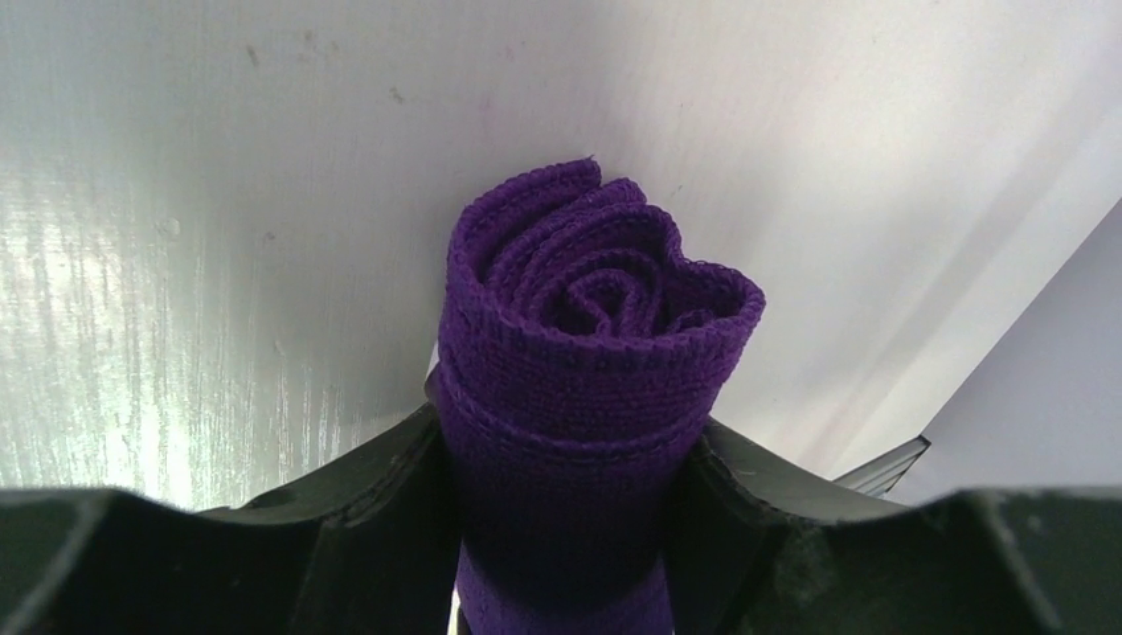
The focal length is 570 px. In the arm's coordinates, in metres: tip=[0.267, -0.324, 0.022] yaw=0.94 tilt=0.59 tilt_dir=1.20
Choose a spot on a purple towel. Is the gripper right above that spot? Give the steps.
Purple towel: at (547, 367)
Where the gripper would land: (544, 355)
Error right in the picture: about -0.025 m
Error up in the picture: about 0.053 m (measured parallel to the ground, though from here the point appears below the landing spot)
Picture right, in the arm's axes = (cos(yaw), sin(yaw)) = (cos(0.94), sin(0.94)) = (0.590, 0.808)
Picture up, in the arm's axes = (-sin(yaw), cos(yaw)) = (-0.808, 0.590)
Move = error right * picture right + error up * picture up = -0.025 * (0.590, 0.808) + 0.053 * (-0.808, 0.590) = (-0.058, 0.011) m
Target = tip + move = (0.267, -0.324) + (-0.058, 0.011) = (0.209, -0.313) m
Length of the move = sqrt((-0.058)^2 + 0.011^2) = 0.059 m
Lined up (within 0.02 m)? 0.059 >= 0.02, so no
